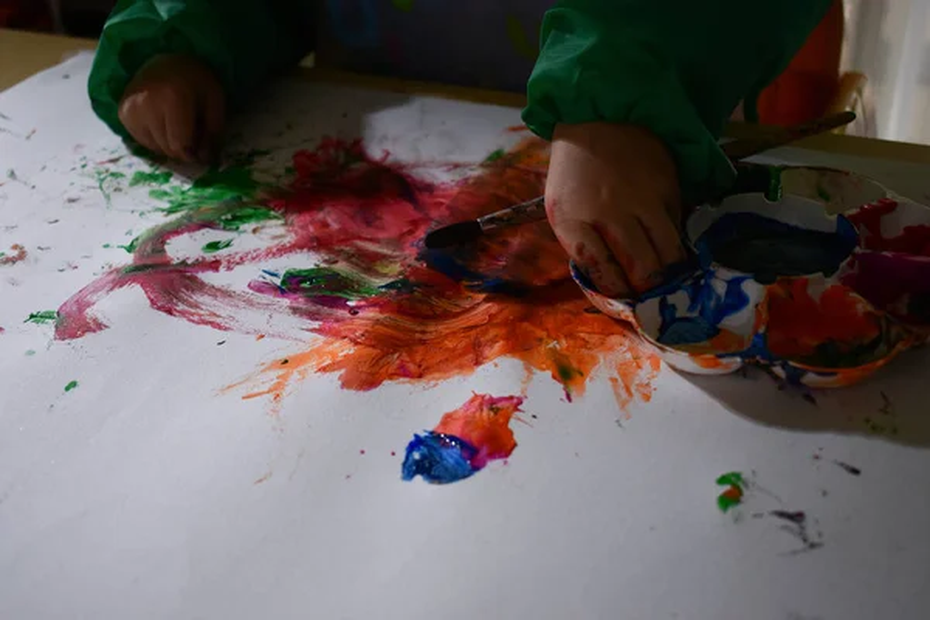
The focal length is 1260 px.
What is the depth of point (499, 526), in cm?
38.2
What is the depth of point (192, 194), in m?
0.560
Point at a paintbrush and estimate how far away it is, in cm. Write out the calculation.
Pixel: (538, 205)
Endpoints: (423, 242), (854, 115)
Apparent size = sqrt((854 - 423)^2 + (242 - 115)^2) = 449 px
True size ≈ 17.5 cm
Distance from the camera = focal length * true size / apparent size = 1260 * 17.5 / 449 = 49.1 cm
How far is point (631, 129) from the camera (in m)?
0.453
